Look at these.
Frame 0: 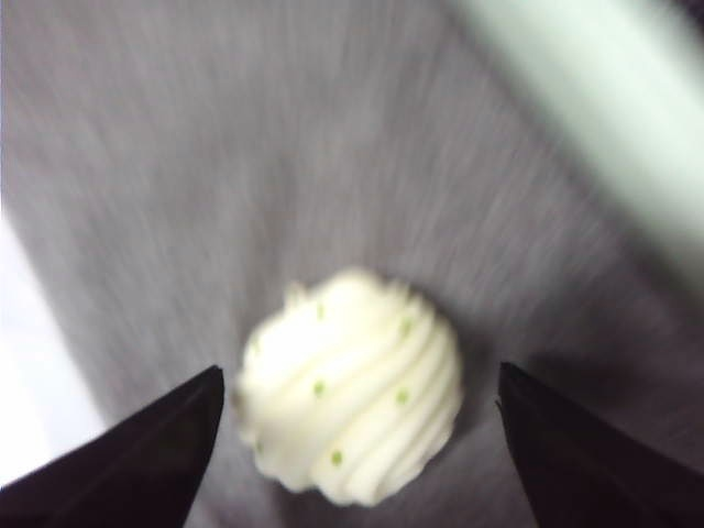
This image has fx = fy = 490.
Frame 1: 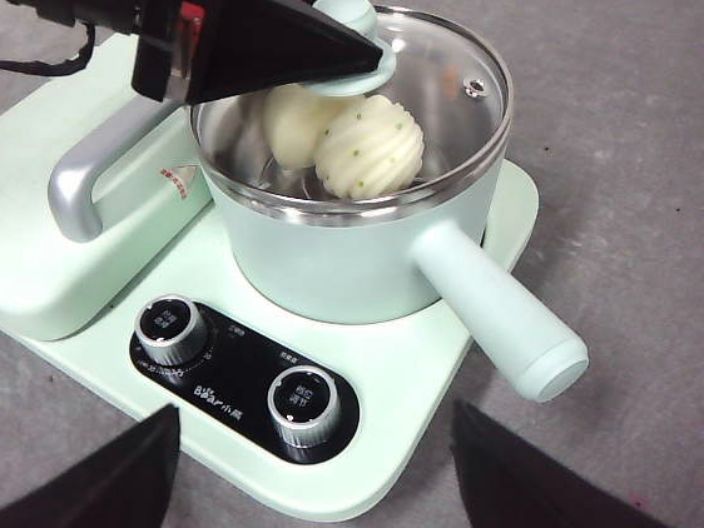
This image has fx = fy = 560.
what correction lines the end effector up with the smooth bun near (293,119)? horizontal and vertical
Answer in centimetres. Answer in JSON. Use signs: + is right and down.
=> {"right_cm": -1.1, "down_cm": -4.6}
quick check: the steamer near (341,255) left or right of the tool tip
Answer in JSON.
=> {"estimate": "right"}
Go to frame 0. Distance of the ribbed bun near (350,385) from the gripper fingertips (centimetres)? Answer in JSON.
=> {"estimate_cm": 1.0}
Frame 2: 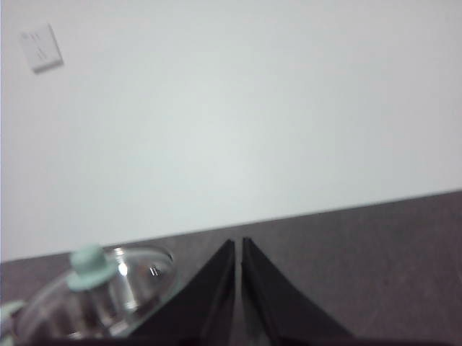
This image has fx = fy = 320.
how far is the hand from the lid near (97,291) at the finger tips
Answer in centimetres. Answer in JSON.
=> {"estimate_cm": 27.6}
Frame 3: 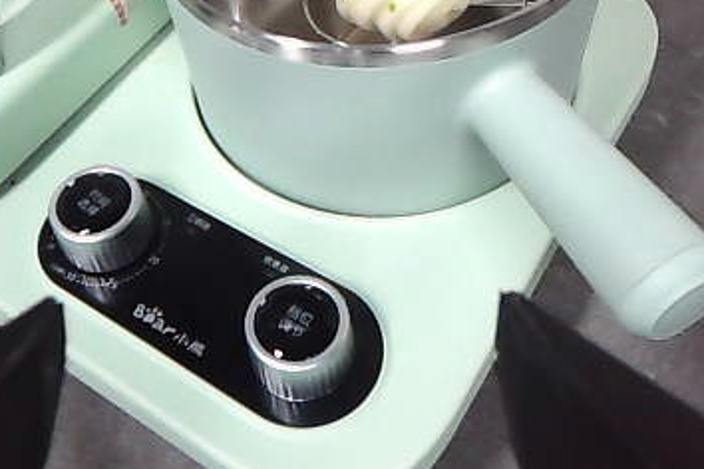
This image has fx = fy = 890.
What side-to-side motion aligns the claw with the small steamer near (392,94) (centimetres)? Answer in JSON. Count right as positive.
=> {"right_cm": 3.4}
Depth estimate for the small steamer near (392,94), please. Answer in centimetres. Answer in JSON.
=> {"estimate_cm": 26.9}
